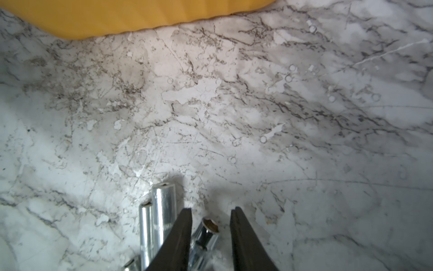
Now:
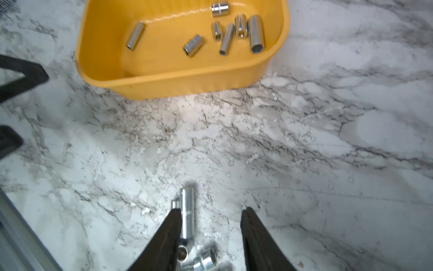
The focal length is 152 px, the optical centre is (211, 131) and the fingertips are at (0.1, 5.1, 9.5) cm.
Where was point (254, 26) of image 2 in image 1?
out of view
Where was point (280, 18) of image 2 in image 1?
out of view
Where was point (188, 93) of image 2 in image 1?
[163, 25]
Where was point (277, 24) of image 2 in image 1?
out of view
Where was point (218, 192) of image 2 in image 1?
[215, 188]
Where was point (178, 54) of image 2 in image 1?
out of view
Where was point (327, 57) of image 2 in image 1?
out of view
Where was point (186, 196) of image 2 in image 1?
[162, 199]
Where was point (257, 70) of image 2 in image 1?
out of view
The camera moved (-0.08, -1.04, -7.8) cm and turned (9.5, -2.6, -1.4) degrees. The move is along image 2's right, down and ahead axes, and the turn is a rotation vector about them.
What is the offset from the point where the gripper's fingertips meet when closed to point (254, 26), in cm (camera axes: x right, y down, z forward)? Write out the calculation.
Match in image 1: out of view, so can't triangulate
Estimated depth ≈ 20.8 cm
Right of the camera ≈ 5.9 cm
Down from the camera ≈ -13.4 cm
From the fingertips = (right, down, depth) - fingertips = (5.9, -13.4, 20.8) - (0.1, 5.1, 9.5) = (5.8, -18.5, 11.3) cm
Would closing now pinch that exact spot? no
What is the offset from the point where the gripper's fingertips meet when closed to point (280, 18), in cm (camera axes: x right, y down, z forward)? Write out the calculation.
Match in image 1: out of view, so can't triangulate
Estimated depth ≈ 15.7 cm
Right of the camera ≈ 7.2 cm
Down from the camera ≈ -10.9 cm
From the fingertips = (right, down, depth) - fingertips = (7.2, -10.9, 15.7) - (0.1, 5.1, 9.5) = (7.1, -16.0, 6.2) cm
Would closing now pinch that exact spot? no
